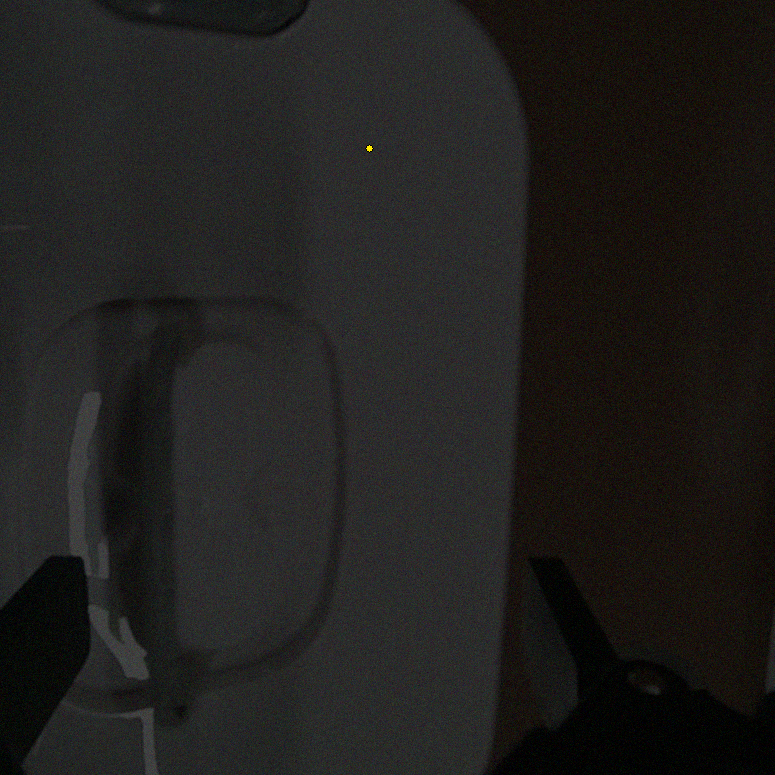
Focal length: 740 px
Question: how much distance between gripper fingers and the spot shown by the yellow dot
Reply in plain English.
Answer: Straight-line range from the fingertips to the spot shown by the yellow dot: 14.6 cm.

